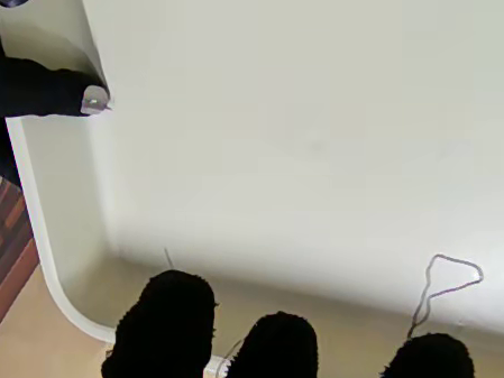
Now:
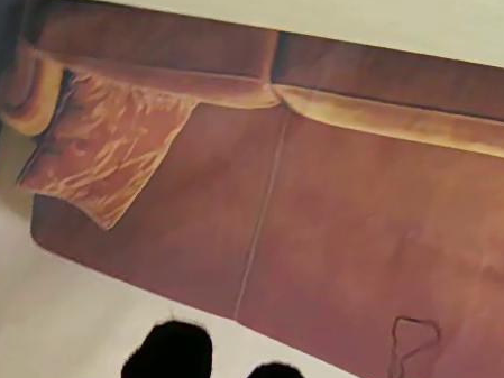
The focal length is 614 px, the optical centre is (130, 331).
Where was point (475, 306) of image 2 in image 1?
out of view
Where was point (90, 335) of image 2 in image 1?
hidden
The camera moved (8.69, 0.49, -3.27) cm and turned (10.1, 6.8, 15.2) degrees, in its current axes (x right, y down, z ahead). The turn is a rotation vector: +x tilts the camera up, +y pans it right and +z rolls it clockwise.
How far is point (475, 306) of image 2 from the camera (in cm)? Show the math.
Match in image 1: out of view, so can't triangulate
Depth ≈ 61.9 cm
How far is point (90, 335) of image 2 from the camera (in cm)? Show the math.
Match in image 1: hidden, so can't triangulate
Depth ≈ 89.5 cm
